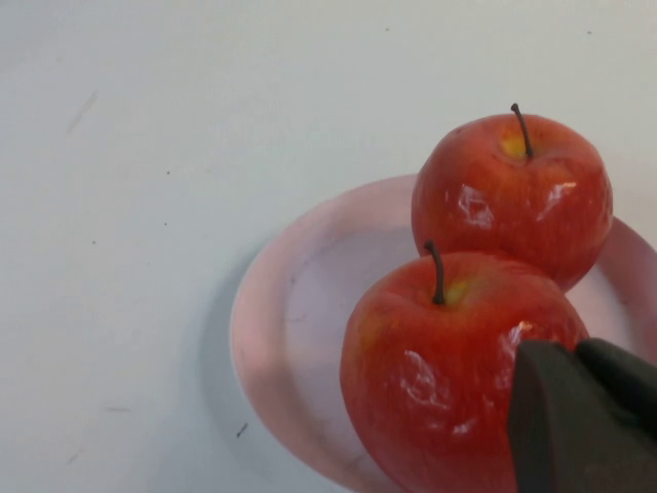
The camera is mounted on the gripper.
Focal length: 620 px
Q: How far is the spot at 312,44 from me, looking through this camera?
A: 48.7 cm
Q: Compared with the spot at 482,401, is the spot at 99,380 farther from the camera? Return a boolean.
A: True
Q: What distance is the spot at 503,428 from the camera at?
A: 16.4 cm
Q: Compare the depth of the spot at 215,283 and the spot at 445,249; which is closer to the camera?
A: The spot at 445,249
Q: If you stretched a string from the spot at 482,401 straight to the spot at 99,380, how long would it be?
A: 18.5 cm
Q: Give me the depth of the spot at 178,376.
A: 27.8 cm
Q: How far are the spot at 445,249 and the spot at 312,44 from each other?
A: 29.7 cm
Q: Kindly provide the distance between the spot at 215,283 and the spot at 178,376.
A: 5.5 cm
